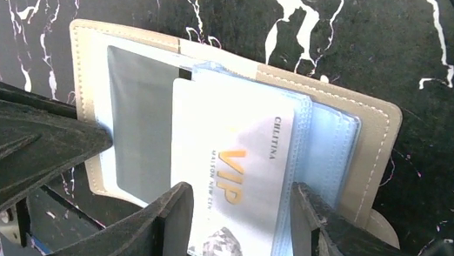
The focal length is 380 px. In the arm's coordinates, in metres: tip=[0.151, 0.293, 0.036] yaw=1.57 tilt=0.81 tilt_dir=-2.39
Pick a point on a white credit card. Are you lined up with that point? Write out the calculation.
White credit card: at (231, 126)
Going straight down, the gripper lands at: (253, 182)
Error right in the image ~ -0.010 m
Error up in the image ~ 0.023 m
Image right, in the arm's axes = (cos(yaw), sin(yaw)) = (cos(1.57), sin(1.57)) = (0.001, 1.000)
Image up, in the arm's axes = (-sin(yaw), cos(yaw)) = (-1.000, 0.001)
Move = error right * image right + error up * image up = -0.010 * (0.001, 1.000) + 0.023 * (-1.000, 0.001) = (-0.023, -0.010) m
New position = tip + move = (0.151, 0.293) + (-0.023, -0.010) = (0.128, 0.283) m
Distance to move = sqrt((-0.023)**2 + (-0.010)**2) = 0.025 m
Lined up (within 0.02 m)? 0.025 >= 0.02, so no
